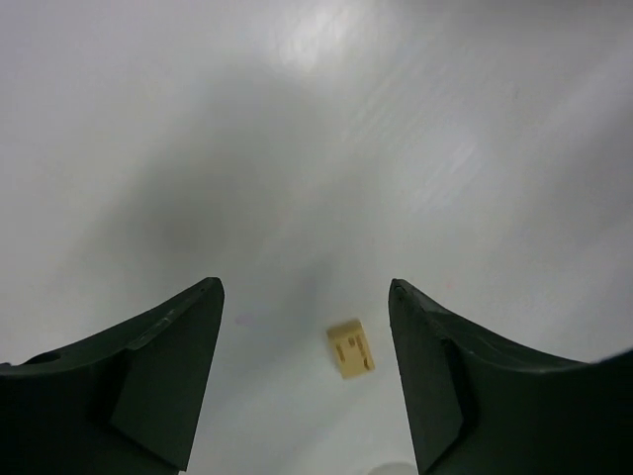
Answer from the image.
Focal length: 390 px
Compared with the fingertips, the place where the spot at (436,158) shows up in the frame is higher.
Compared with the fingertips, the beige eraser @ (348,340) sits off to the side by 2 cm right.
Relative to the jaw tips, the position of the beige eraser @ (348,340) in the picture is lower.
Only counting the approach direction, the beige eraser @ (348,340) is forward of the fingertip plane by 2 cm.
